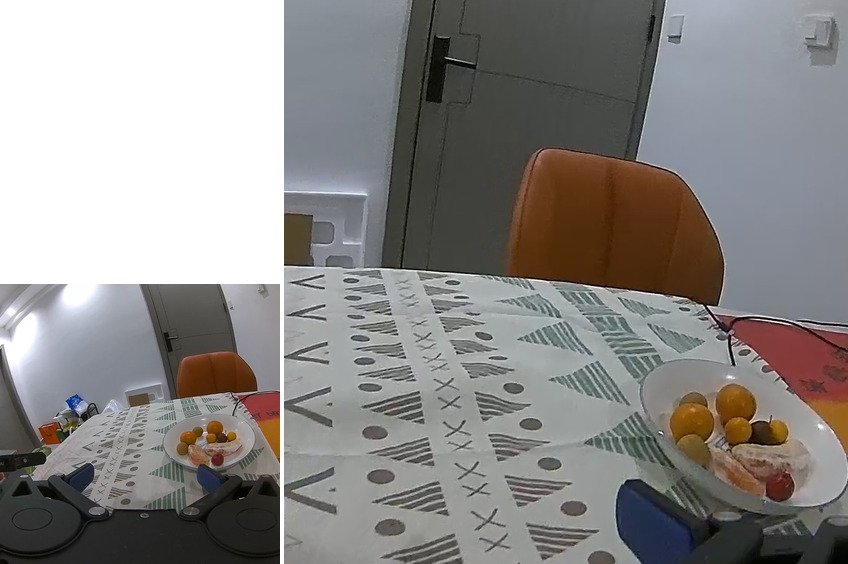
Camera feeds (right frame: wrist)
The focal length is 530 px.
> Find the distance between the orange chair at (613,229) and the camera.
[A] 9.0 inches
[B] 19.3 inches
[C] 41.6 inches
[C] 41.6 inches
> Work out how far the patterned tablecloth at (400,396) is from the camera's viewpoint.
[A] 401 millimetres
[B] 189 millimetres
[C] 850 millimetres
[A] 401 millimetres
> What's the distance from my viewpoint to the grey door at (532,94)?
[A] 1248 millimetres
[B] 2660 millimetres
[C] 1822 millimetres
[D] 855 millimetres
[C] 1822 millimetres
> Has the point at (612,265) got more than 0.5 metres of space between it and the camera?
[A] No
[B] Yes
[B] Yes
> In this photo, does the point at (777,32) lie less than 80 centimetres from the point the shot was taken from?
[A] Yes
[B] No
[B] No
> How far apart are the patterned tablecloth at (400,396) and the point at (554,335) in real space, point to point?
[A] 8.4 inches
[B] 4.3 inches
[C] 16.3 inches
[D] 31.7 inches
[A] 8.4 inches
